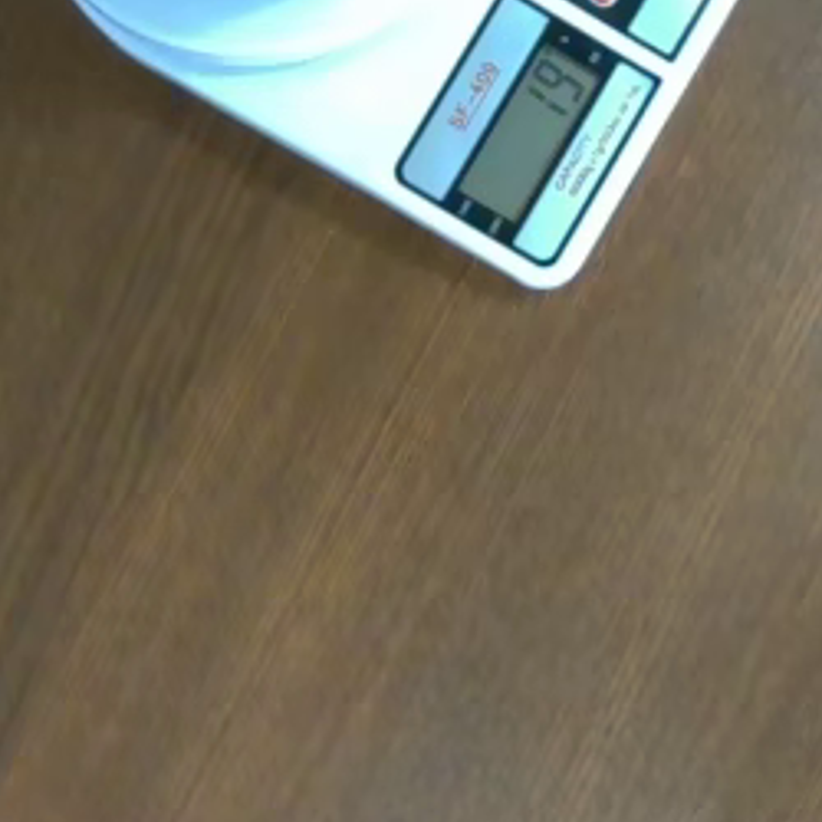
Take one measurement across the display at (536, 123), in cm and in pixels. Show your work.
Real span: about 5.2 cm
Opposite edges: (486, 209), (573, 61)
Span in the image = sqrt((573 - 486)^2 + (209 - 61)^2) = 172 px
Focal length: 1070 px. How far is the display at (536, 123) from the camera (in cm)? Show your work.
Depth = focal length * real span / span in the image = 1070 * 5.2 / 172 = 32.3 cm
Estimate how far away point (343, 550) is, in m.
0.334
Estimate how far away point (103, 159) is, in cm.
34.8
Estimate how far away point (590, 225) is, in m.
0.323
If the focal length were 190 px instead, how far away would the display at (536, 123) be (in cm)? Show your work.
Depth = focal length * real span / span in the image = 190 * 5.2 / 172 = 5.7 cm
